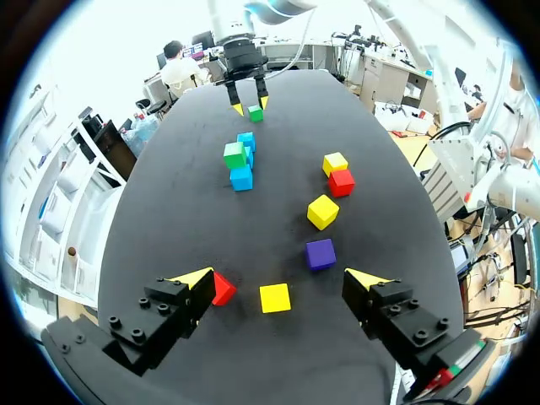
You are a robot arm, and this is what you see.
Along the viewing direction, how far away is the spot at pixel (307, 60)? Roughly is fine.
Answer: 77 in
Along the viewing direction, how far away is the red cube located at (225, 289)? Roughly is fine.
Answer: 7 in
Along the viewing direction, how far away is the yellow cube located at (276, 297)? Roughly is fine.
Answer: 7 in
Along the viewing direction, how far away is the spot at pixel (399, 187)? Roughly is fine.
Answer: 11 in
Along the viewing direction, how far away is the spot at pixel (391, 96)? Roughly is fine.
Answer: 57 in
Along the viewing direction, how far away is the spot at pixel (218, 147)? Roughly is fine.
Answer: 14 in
